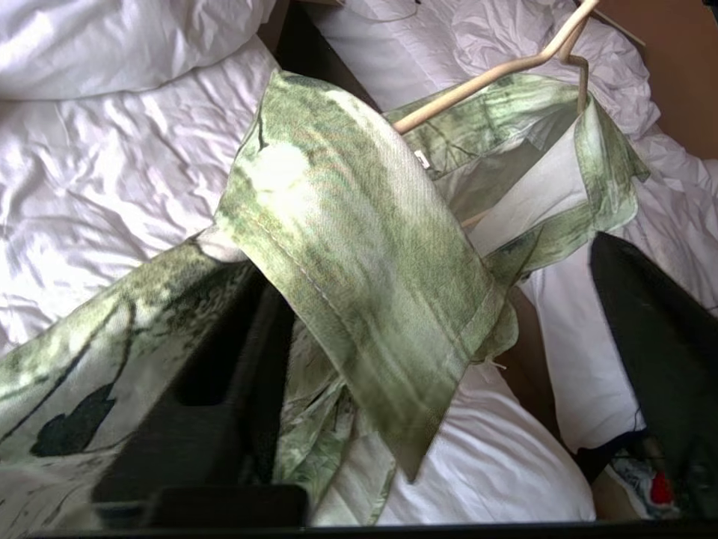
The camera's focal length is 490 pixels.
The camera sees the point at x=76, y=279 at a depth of 66.0 cm.
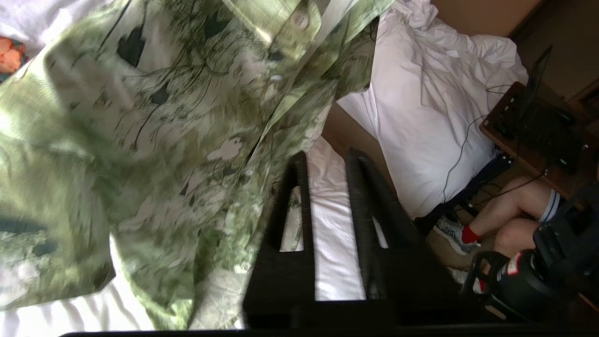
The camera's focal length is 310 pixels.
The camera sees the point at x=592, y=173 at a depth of 105.6 cm.
